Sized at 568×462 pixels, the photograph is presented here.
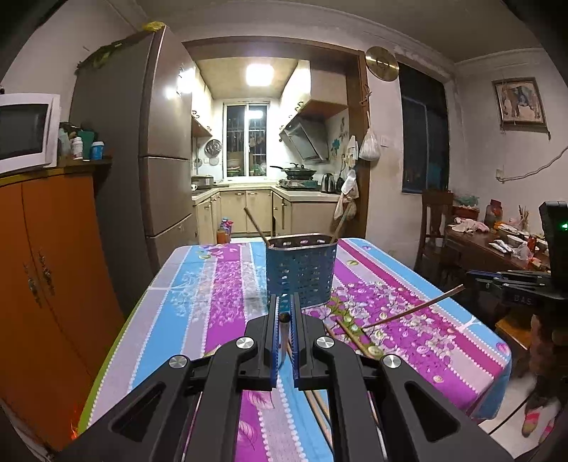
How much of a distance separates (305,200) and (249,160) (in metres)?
2.224

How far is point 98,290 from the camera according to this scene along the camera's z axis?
2.218 ft

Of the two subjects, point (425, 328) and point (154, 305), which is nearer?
point (425, 328)

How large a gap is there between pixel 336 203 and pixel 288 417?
186.9 centimetres

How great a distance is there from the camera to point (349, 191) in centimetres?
170.4

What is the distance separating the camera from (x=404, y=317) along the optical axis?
0.405 meters

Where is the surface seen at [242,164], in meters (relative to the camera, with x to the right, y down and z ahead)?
(-0.718, -1.371, 3.634)

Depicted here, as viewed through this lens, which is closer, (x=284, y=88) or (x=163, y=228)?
(x=163, y=228)

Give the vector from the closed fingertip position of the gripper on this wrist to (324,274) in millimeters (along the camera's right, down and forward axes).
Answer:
(85, 32, 310)

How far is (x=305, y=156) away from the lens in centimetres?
281.5

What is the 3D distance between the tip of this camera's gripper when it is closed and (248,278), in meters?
0.466

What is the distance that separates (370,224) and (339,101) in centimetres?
115.1

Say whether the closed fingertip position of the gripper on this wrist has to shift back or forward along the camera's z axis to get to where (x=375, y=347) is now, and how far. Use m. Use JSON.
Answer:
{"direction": "forward", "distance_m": 0.201}

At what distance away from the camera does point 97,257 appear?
69.3cm

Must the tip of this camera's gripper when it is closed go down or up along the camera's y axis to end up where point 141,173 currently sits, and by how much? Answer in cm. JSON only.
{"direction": "up", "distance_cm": 32.7}

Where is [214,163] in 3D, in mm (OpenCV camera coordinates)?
(-1145, -1322, 3384)

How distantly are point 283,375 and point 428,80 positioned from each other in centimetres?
280.1

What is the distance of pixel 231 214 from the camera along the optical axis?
3.293m

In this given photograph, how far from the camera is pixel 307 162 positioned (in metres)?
2.948

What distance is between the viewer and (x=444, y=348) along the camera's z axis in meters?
0.295

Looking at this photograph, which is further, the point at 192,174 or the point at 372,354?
the point at 192,174

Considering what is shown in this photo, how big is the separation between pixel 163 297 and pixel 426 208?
2191 mm

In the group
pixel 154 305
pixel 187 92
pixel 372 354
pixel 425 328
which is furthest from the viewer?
pixel 187 92

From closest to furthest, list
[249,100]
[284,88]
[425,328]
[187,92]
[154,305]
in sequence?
[425,328] < [154,305] < [187,92] < [284,88] < [249,100]

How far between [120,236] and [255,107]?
342.9 centimetres

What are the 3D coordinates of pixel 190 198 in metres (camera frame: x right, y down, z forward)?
(-0.598, -0.280, 1.299)

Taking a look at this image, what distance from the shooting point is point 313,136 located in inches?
90.72
